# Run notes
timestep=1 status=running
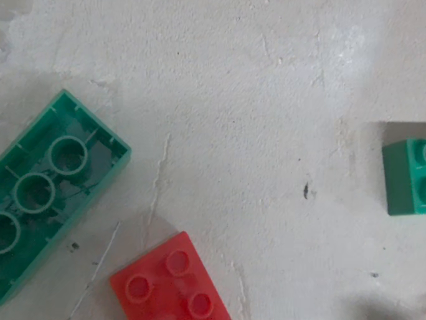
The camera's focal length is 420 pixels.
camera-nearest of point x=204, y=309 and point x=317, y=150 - Point x=204, y=309
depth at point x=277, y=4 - 20.0 cm
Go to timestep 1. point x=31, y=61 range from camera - 17.4 cm
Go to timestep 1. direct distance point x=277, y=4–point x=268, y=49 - 2.3 cm
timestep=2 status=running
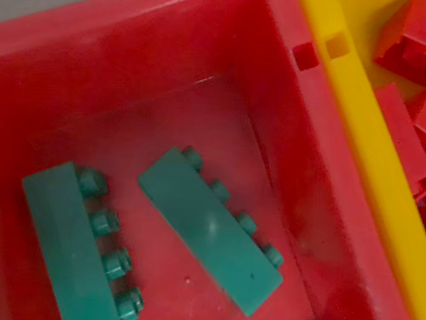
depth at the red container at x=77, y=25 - 11.9 cm
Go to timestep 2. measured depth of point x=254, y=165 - 19.2 cm
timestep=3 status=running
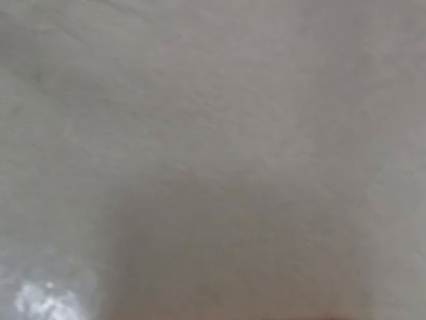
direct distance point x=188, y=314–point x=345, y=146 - 5.1 cm
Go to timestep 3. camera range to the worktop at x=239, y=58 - 9.2 cm
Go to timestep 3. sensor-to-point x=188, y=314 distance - 9.7 cm
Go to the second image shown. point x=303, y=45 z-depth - 12.0 cm
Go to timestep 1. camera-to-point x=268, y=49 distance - 19.6 cm
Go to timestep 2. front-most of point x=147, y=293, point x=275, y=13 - Point x=275, y=13
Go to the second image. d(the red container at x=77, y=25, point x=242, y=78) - 8.1 cm
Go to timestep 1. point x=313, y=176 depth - 19.1 cm
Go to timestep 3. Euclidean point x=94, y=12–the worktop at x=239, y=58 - 3.2 cm
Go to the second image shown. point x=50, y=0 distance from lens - 20.0 cm
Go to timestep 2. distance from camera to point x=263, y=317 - 18.4 cm
